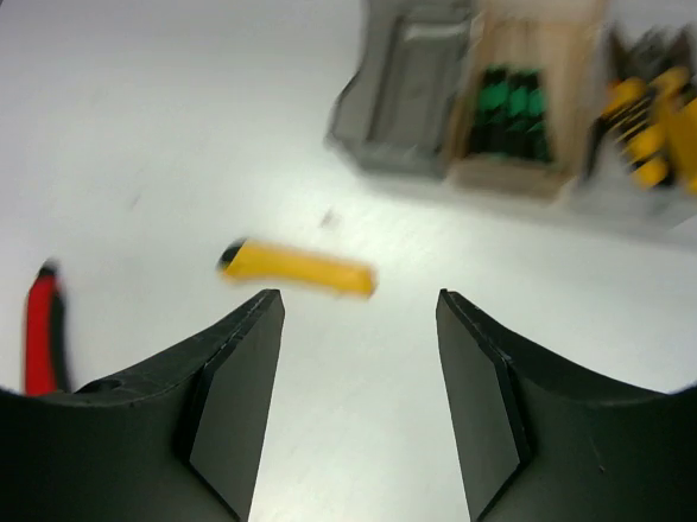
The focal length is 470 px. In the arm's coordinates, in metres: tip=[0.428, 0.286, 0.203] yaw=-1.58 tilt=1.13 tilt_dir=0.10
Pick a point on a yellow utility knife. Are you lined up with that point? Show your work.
Yellow utility knife: pixel (296, 268)
Spot straight below the gripper: (428, 332)
Gap right in the picture ≈ -0.099 m
Gap up in the picture ≈ 0.050 m
Picture right, in the arm's axes = (cos(yaw), sin(yaw)) = (cos(-1.58), sin(-1.58)) = (-0.009, -1.000)
Picture up, in the arm's axes = (-sin(yaw), cos(yaw)) = (1.000, -0.009)
Move = gap right × picture right + gap up × picture up = -0.099 × (-0.009, -1.000) + 0.050 × (1.000, -0.009) = (0.051, 0.099) m
Goal = tip + move = (0.428, 0.286) + (0.051, 0.099) = (0.479, 0.385) m
Distance to move = √(0.051² + 0.099²) = 0.111 m
Lined up (within 0.02 m)? 0.111 ≥ 0.02, so no
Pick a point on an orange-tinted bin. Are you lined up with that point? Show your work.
Orange-tinted bin: pixel (544, 0)
Spot straight below the gripper: (428, 332)
Gap right in the picture ≈ 0.101 m
Gap up in the picture ≈ 0.242 m
Picture right, in the arm's axes = (cos(yaw), sin(yaw)) = (cos(-1.58), sin(-1.58)) = (-0.009, -1.000)
Picture up, in the arm's axes = (-sin(yaw), cos(yaw)) = (1.000, -0.009)
Move = gap right × picture right + gap up × picture up = 0.101 × (-0.009, -1.000) + 0.242 × (1.000, -0.009) = (0.241, -0.103) m
Goal = tip + move = (0.428, 0.286) + (0.241, -0.103) = (0.669, 0.183) m
Distance to move = √(0.241² + (-0.103)²) = 0.262 m
Lined up (within 0.02 m)? 0.262 ≥ 0.02, so no
